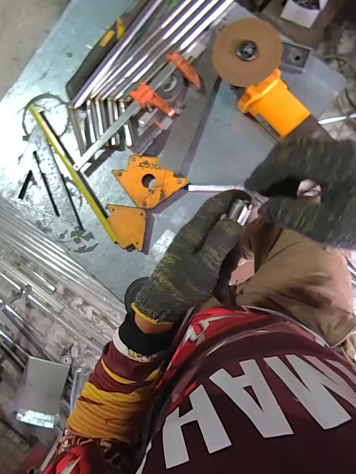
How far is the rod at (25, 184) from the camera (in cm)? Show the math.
Endpoints: (32, 170), (19, 199)
Real span ≈ 6.9 cm
Span in the image = √((32 − 19)² + (199 − 170)²) = 32 px
Focal length ≈ 250 px
Distance from the camera = focal length × real span ÷ span in the image = 250 × 6.9 ÷ 32 = 53.9 cm
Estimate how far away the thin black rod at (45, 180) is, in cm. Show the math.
Endpoints: (33, 151), (58, 216)
Real span ≈ 15.2 cm
Span in the image = √((58 − 33)² + (216 − 151)²) = 70 px
Distance from the camera = focal length × real span ÷ span in the image = 250 × 15.2 ÷ 70 = 54.3 cm
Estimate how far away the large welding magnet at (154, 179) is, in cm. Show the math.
Endpoints: (131, 155), (165, 200)
Real span ≈ 11.3 cm
Span in the image = √((165 − 131)² + (200 − 155)²) = 56 px
Distance from the camera = focal length × real span ÷ span in the image = 250 × 11.3 ÷ 56 = 50.4 cm
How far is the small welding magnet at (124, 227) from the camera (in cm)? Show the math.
Endpoints: (126, 206), (126, 249)
Real span ≈ 8.6 cm
Span in the image = 249 − 206 = 43 px
Distance from the camera = focal length × real span ÷ span in the image = 250 × 8.6 ÷ 43 = 50.0 cm
